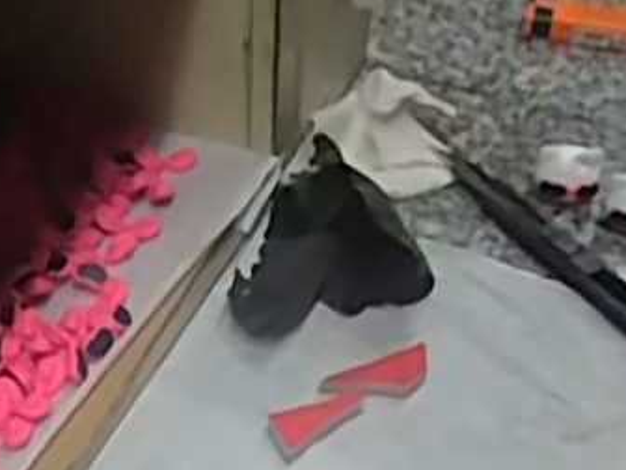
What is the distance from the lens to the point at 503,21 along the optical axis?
0.620 meters

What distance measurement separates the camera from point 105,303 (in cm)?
42.7

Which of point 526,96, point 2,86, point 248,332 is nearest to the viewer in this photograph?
point 248,332

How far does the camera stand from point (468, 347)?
0.459 metres

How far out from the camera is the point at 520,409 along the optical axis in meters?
0.435

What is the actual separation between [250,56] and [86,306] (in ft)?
0.356

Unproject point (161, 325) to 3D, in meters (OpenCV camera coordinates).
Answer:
(-0.049, 0.029, 0.429)

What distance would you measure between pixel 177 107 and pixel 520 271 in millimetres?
138

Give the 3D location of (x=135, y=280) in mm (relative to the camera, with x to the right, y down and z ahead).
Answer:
(-58, 15, 436)

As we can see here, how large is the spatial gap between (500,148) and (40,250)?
197 millimetres

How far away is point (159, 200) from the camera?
1.543 feet

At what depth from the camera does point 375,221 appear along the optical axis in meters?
0.448

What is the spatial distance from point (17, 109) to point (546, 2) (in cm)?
25.8

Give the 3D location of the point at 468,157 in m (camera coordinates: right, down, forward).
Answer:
(0.062, -0.031, 0.538)

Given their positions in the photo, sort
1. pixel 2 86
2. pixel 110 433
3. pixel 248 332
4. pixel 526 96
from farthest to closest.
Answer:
1. pixel 526 96
2. pixel 2 86
3. pixel 248 332
4. pixel 110 433

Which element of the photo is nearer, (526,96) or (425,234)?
(425,234)

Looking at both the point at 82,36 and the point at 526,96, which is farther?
the point at 526,96

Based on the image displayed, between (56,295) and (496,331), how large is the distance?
15.2cm

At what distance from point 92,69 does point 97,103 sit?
1.3cm

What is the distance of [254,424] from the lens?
41.8 centimetres

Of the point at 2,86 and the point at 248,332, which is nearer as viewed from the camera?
the point at 248,332

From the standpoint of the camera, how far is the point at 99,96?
49.4cm

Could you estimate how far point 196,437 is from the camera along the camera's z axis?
0.412 meters
